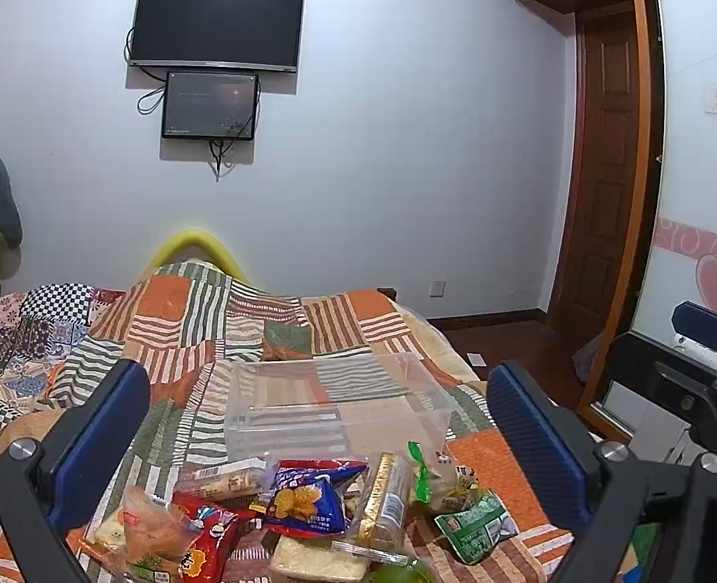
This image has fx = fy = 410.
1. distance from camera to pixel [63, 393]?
0.54 m
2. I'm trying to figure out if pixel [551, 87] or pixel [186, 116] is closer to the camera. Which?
pixel [186, 116]
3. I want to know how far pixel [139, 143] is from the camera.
1.47 m
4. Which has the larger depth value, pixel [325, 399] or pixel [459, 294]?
pixel [459, 294]
